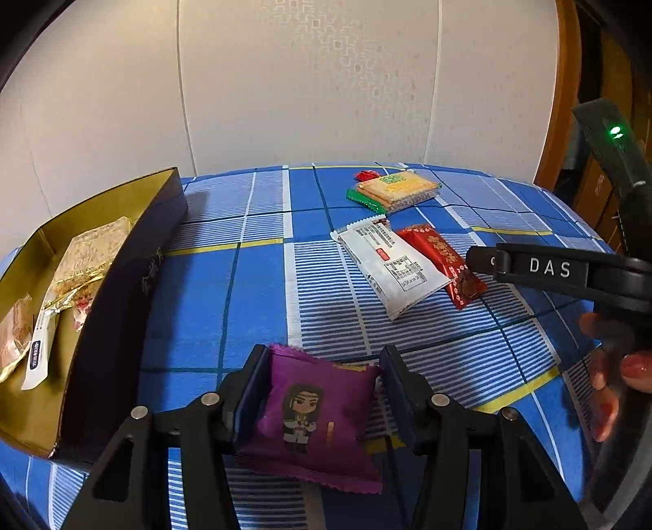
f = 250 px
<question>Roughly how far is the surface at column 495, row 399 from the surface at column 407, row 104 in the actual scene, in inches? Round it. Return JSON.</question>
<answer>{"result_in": 16}</answer>
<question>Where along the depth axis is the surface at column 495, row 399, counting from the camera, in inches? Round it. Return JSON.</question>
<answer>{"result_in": 4}</answer>
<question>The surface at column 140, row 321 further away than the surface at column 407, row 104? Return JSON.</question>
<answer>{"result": false}</answer>
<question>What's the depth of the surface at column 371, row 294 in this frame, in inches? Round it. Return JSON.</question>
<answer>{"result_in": 6}</answer>
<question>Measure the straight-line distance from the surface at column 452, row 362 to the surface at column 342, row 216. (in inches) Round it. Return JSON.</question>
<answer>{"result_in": 6}</answer>
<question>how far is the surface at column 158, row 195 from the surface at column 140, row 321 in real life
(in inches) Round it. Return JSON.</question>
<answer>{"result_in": 4}</answer>
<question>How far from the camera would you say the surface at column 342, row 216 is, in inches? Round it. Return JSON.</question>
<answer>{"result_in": 9}</answer>
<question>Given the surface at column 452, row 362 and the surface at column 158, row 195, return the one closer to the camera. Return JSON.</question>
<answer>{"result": "surface at column 452, row 362"}</answer>
